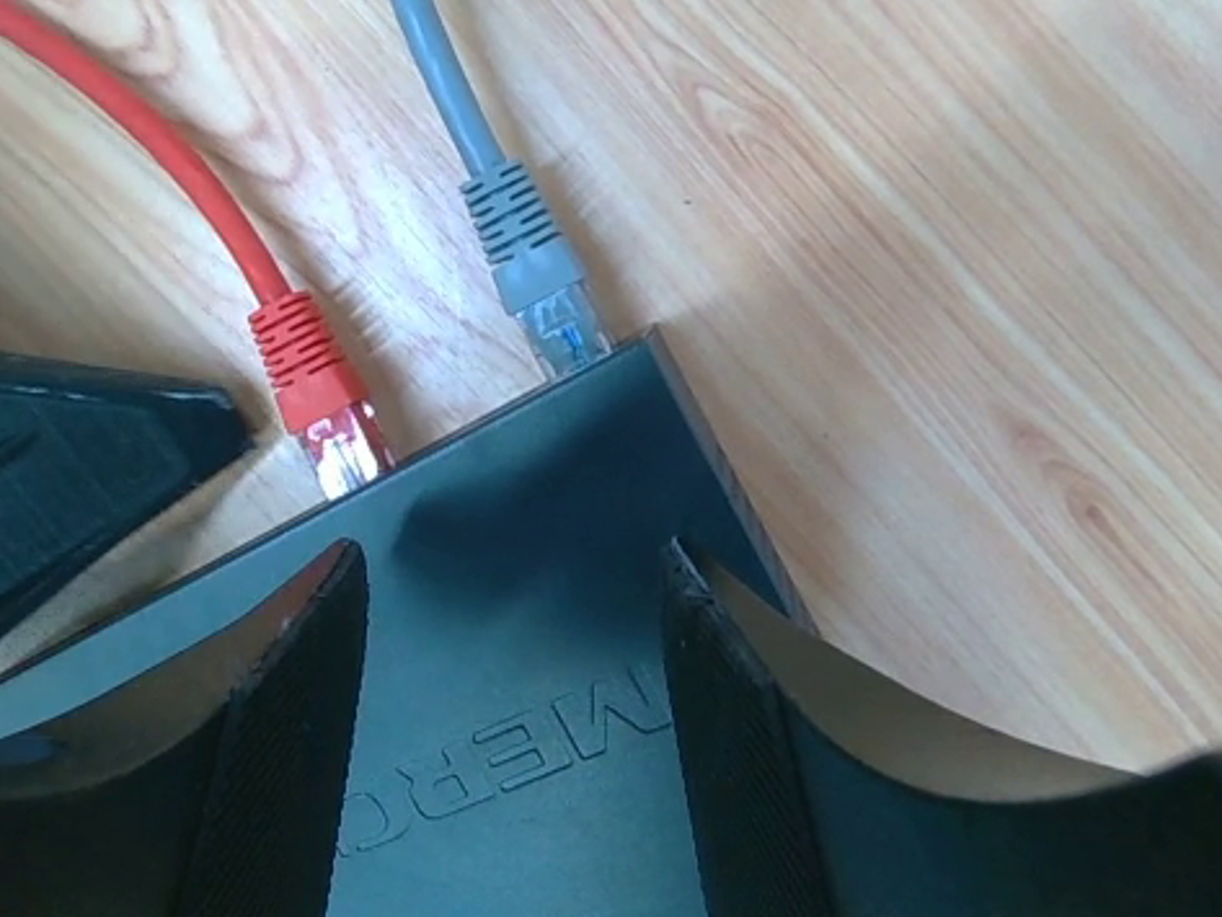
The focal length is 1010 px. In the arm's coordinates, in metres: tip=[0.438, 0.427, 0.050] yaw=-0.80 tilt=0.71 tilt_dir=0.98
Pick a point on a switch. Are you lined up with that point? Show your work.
Switch: at (484, 662)
Where the gripper would land if lowered vertically: (521, 549)
Offset right in the picture ≈ -0.006 m
Offset up in the picture ≈ -0.019 m
Picture right, in the arm's axes = (cos(yaw), sin(yaw)) = (cos(-0.80), sin(-0.80)) = (0.697, -0.717)
Picture up, in the arm's axes = (-sin(yaw), cos(yaw)) = (0.717, 0.697)
Move = offset right * picture right + offset up * picture up = -0.006 * (0.697, -0.717) + (-0.019) * (0.717, 0.697) = (-0.018, -0.009) m
Target = tip + move = (0.438, 0.427) + (-0.018, -0.009) = (0.420, 0.418) m
Length of the move = sqrt((-0.018)^2 + (-0.009)^2) = 0.02012 m
Lined up (within 0.02 m)? 0.02012 >= 0.02, so no
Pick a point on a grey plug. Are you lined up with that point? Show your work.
Grey plug: at (533, 269)
Where the gripper would land if lowered vertically: (521, 549)
Offset right in the picture ≈ 0.001 m
Offset up in the picture ≈ 0.042 m
Picture right, in the arm's axes = (cos(yaw), sin(yaw)) = (cos(-0.80), sin(-0.80)) = (0.697, -0.717)
Picture up, in the arm's axes = (-sin(yaw), cos(yaw)) = (0.717, 0.697)
Move = offset right * picture right + offset up * picture up = 0.001 * (0.697, -0.717) + 0.042 * (0.717, 0.697) = (0.031, 0.029) m
Target = tip + move = (0.438, 0.427) + (0.031, 0.029) = (0.469, 0.456) m
Length of the move = sqrt(0.031^2 + 0.029^2) = 0.042 m
Lined up (within 0.02 m)? 0.042 >= 0.02, so no
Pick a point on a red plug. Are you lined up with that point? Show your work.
Red plug: at (308, 383)
Where the gripper would land if lowered vertically: (521, 549)
Offset right in the picture ≈ -0.039 m
Offset up in the picture ≈ 0.023 m
Picture right, in the arm's axes = (cos(yaw), sin(yaw)) = (cos(-0.80), sin(-0.80)) = (0.697, -0.717)
Picture up, in the arm's axes = (-sin(yaw), cos(yaw)) = (0.717, 0.697)
Move = offset right * picture right + offset up * picture up = -0.039 * (0.697, -0.717) + 0.023 * (0.717, 0.697) = (-0.011, 0.044) m
Target = tip + move = (0.438, 0.427) + (-0.011, 0.044) = (0.427, 0.471) m
Length of the move = sqrt((-0.011)^2 + 0.044^2) = 0.045 m
Lined up (within 0.02 m)? 0.045 >= 0.02, so no
